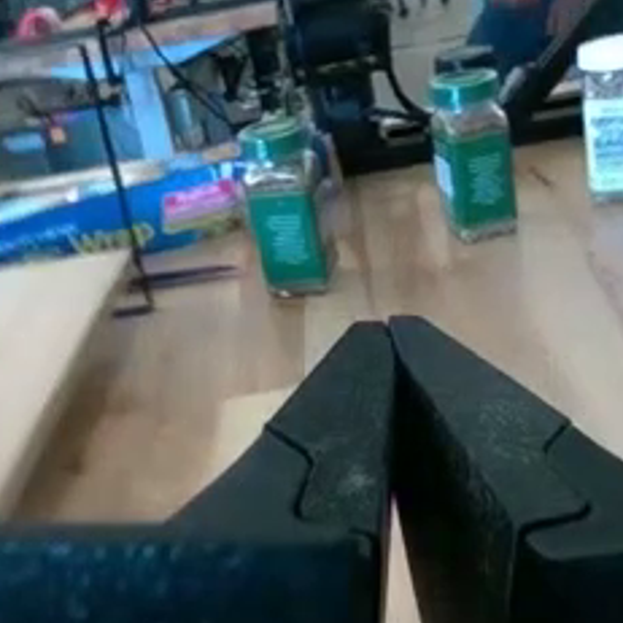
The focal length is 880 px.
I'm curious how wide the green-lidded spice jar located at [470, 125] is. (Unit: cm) 4.9 cm
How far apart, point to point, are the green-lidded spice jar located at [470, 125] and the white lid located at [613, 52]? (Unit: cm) 10.7 cm
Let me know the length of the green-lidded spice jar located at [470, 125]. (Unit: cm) 11.1 cm
